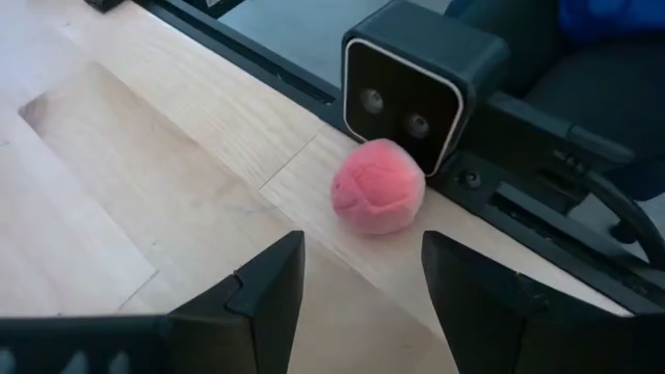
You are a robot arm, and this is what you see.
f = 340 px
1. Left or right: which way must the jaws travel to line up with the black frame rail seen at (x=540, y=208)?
Right.
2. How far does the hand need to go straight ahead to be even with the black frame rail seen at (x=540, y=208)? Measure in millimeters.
17 millimeters.
